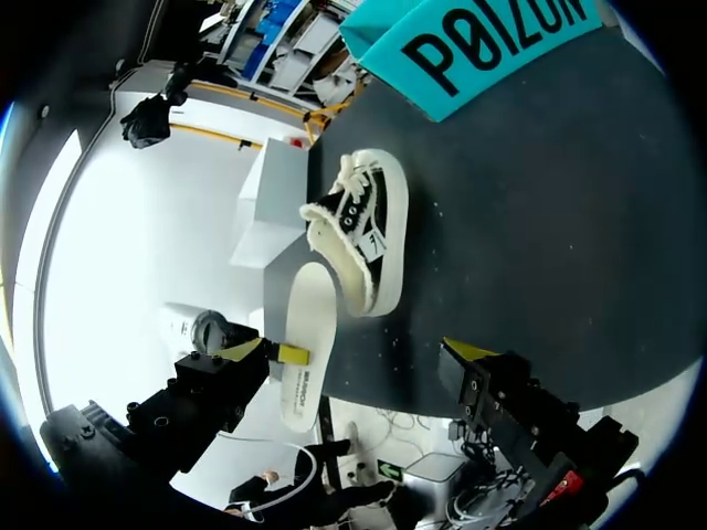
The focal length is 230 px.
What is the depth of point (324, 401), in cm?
160.5
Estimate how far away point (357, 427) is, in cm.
134.8
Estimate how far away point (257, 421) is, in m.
1.271
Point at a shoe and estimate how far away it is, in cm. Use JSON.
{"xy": [357, 221], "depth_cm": 28.8}
